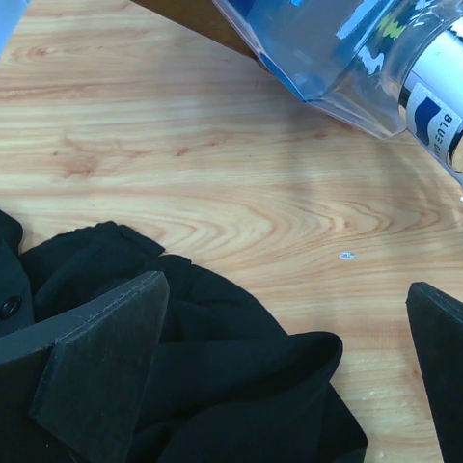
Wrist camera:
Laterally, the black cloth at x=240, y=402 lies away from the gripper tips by 16 millimeters left.
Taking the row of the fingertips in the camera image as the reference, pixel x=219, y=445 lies below it.
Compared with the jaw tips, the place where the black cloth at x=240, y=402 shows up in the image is lower.
